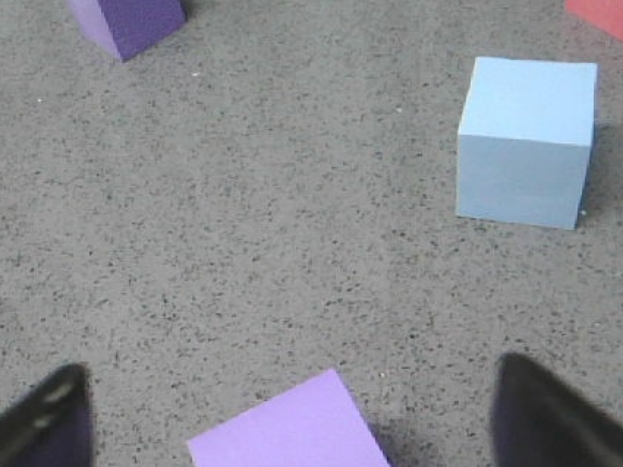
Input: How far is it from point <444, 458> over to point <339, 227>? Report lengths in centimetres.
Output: It's about 14 cm.
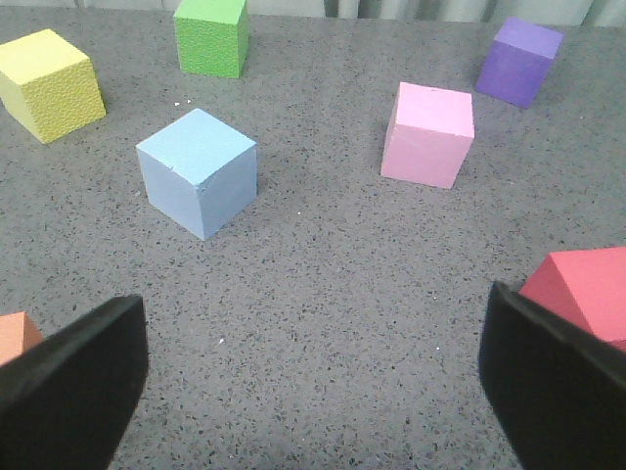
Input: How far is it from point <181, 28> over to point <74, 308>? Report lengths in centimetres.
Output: It's about 28 cm.
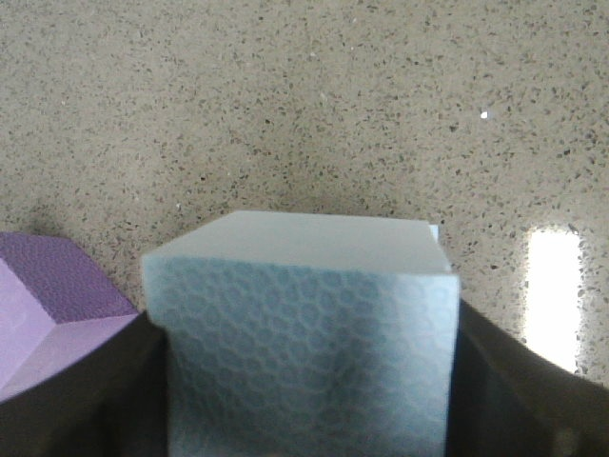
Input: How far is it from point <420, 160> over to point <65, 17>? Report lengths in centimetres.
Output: It's about 23 cm.
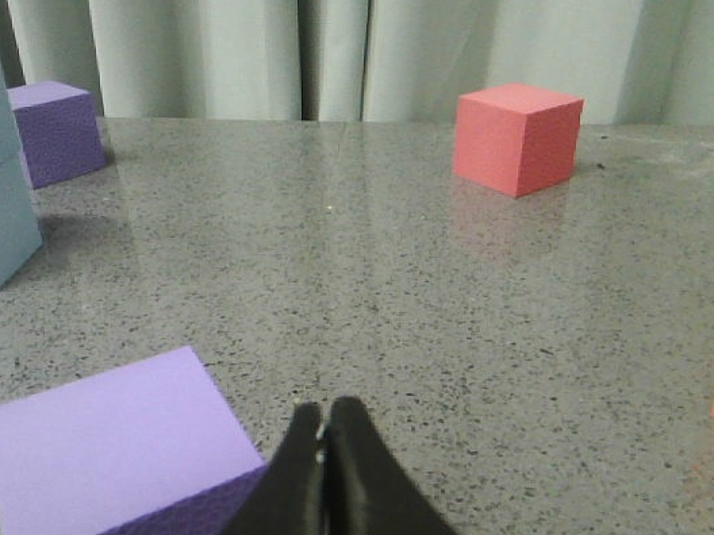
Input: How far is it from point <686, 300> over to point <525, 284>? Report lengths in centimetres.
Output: It's about 8 cm.
